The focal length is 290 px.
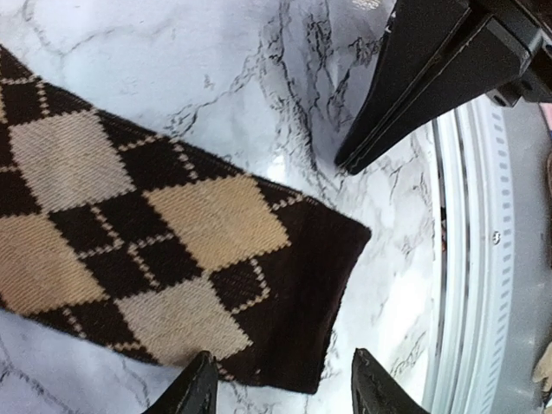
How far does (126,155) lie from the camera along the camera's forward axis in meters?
0.09

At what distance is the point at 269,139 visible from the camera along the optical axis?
112 millimetres

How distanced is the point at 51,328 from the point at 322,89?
0.481 feet

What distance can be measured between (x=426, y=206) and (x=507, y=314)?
0.525 ft

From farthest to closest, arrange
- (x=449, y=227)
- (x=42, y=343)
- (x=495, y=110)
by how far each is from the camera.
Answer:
1. (x=495, y=110)
2. (x=449, y=227)
3. (x=42, y=343)

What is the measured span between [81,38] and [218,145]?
0.07 m

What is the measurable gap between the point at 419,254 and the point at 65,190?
0.16 m

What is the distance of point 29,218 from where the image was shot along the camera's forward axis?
0.07 meters

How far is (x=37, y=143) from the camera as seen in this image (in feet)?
0.24

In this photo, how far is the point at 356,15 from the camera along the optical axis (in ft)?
0.44

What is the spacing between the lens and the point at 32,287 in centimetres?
6.8

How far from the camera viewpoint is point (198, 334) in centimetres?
9.4

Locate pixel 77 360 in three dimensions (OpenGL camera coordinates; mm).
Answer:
(-73, -56, -80)

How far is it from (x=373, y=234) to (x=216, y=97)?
9.0 cm

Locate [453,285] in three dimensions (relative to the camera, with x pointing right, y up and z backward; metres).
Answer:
(0.113, -0.049, -0.158)

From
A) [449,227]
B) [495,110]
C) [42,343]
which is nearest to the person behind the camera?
[42,343]

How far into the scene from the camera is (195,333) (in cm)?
9.3

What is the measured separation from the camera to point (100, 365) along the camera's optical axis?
0.08 metres

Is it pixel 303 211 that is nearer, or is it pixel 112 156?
pixel 112 156

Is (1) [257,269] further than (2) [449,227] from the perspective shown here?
No

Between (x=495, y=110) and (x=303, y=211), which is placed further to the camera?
(x=495, y=110)

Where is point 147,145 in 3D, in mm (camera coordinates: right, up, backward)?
(-42, 20, -88)

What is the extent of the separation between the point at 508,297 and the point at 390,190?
0.18 m
